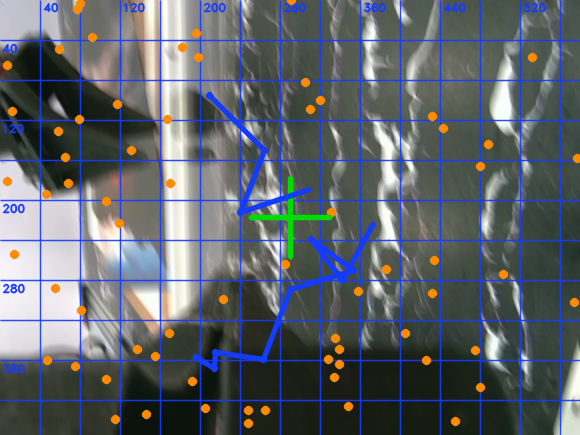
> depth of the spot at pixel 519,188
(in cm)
17.7
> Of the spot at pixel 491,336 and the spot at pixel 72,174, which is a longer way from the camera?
spot at pixel 72,174
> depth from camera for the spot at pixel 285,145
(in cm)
28.8
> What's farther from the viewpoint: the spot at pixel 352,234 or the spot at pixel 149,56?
spot at pixel 149,56
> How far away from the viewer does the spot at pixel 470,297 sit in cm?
20.0
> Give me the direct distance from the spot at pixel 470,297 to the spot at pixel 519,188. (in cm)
5.1
